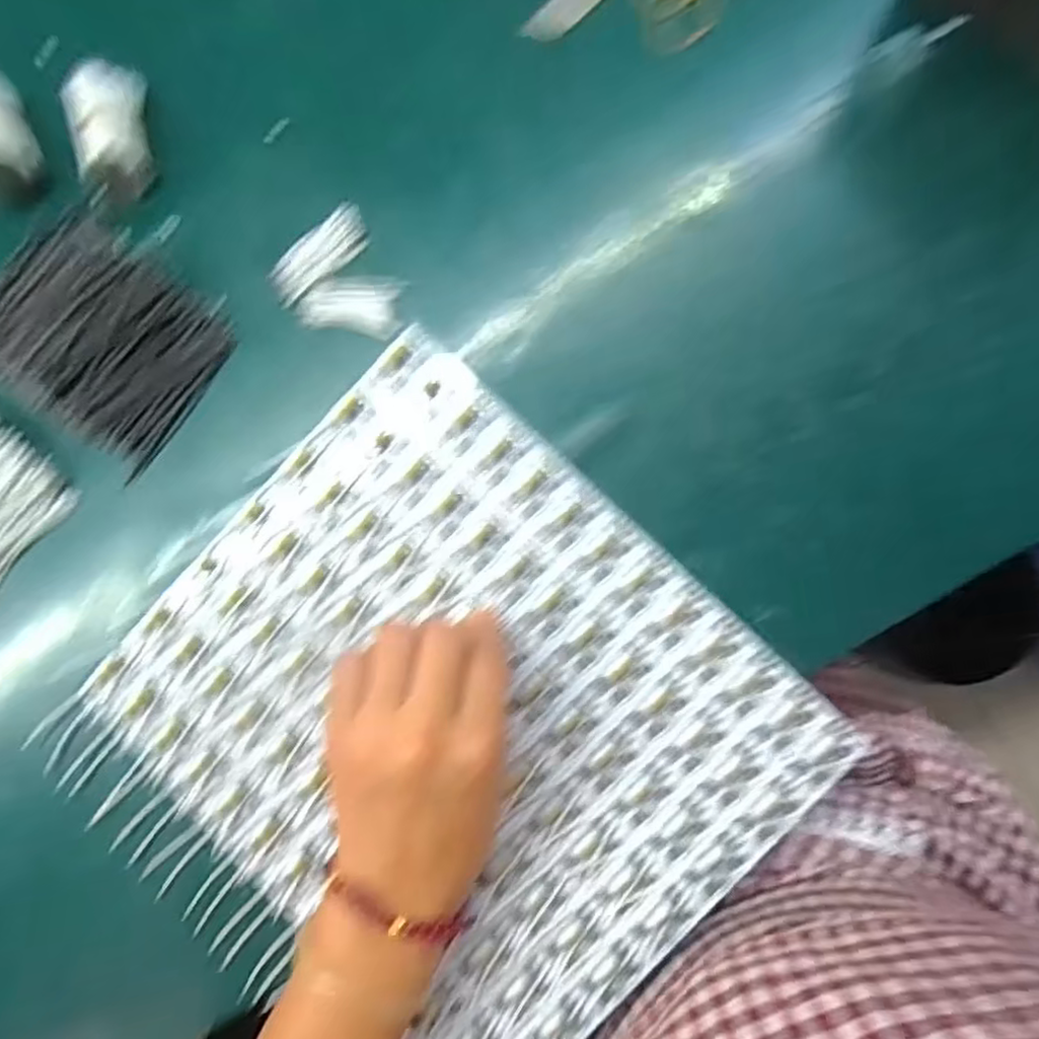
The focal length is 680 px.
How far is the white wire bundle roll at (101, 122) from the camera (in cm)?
33.4
